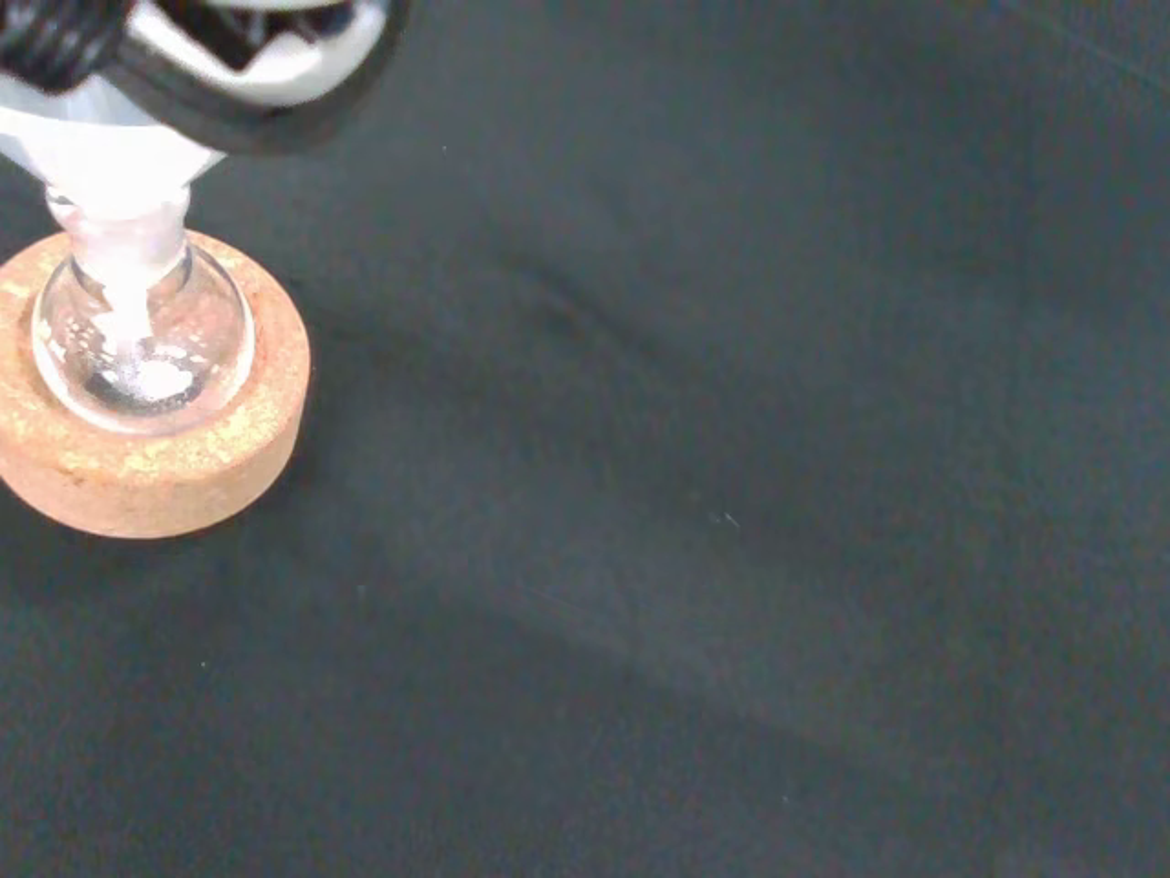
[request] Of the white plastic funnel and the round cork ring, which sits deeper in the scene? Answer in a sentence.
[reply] Out of the white plastic funnel and the round cork ring, the one further from the camera is the round cork ring.
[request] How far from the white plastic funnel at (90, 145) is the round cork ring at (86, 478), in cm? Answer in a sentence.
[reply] Between the round cork ring at (86, 478) and the white plastic funnel at (90, 145), the distance is 10.2 cm.
